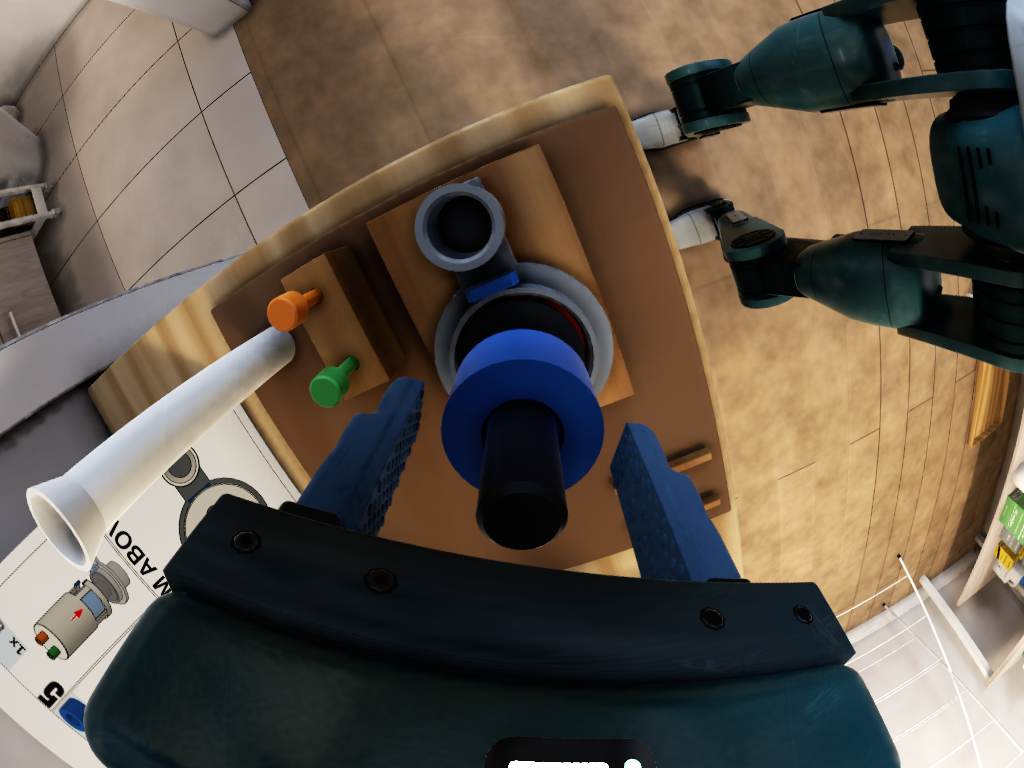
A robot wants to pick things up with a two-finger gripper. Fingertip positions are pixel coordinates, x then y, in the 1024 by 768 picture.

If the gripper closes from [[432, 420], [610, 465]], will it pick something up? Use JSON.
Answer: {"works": true}

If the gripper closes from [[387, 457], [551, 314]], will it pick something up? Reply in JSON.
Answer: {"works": false, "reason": "slips"}

